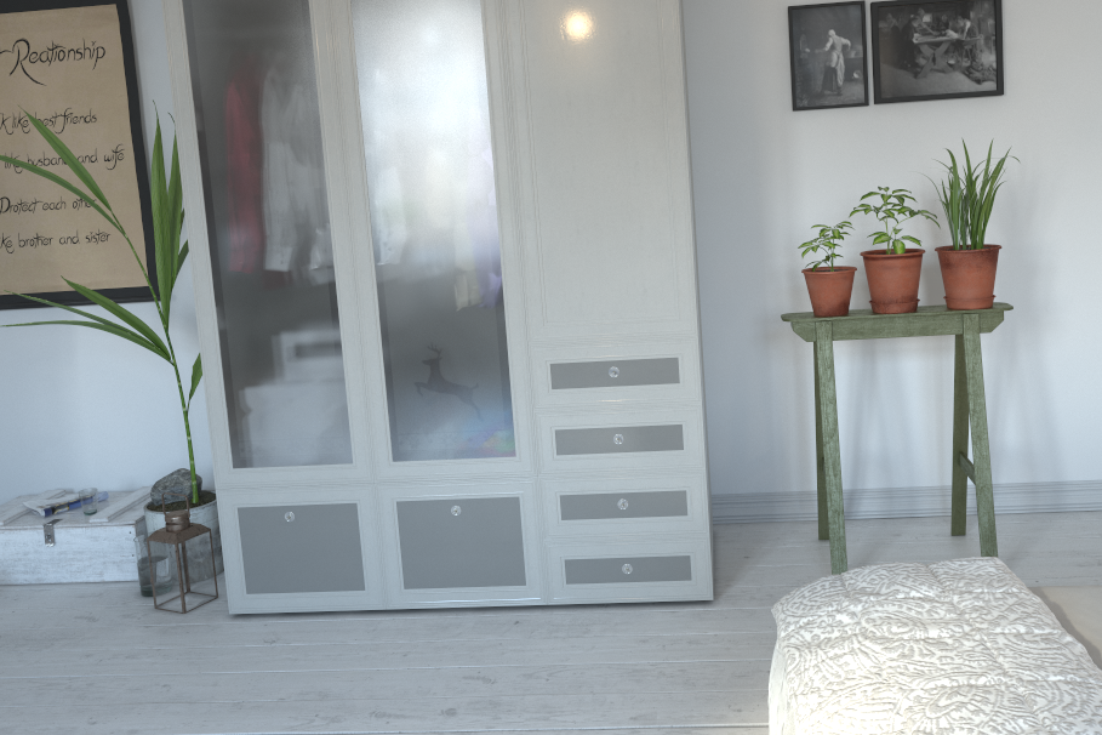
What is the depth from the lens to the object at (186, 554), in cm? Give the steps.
Edge pixels: (186, 508), (186, 613)
Actual size across the view ~ 32.5 cm
Apparent size = 613 - 508 = 105 px
Focal length ~ 1070 px
Depth = focal length * actual size / apparent size = 1070 * 32.5 / 105 = 331.2 cm
